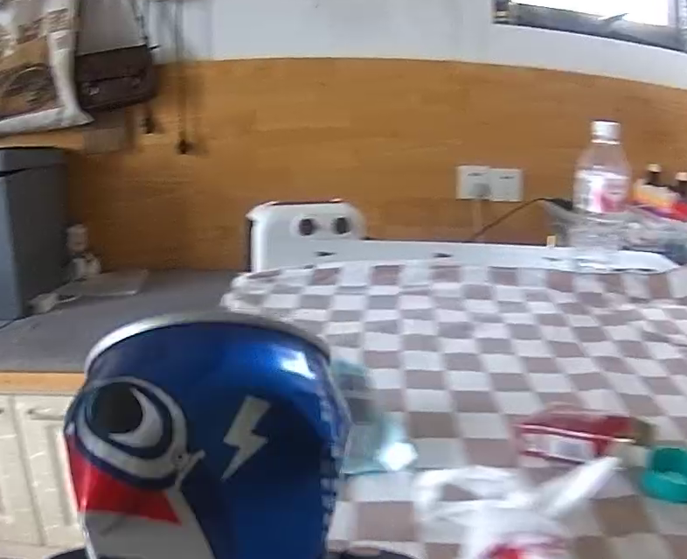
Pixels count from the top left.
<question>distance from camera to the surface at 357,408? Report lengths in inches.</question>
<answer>17.1 inches</answer>
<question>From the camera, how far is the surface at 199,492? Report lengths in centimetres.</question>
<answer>8.2 centimetres</answer>
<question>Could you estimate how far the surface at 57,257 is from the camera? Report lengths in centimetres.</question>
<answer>155.4 centimetres</answer>
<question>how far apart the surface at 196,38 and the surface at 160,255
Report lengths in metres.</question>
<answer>0.590 metres</answer>
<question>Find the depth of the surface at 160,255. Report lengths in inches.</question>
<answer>67.0 inches</answer>
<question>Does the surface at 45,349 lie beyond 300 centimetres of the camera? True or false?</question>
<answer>False</answer>
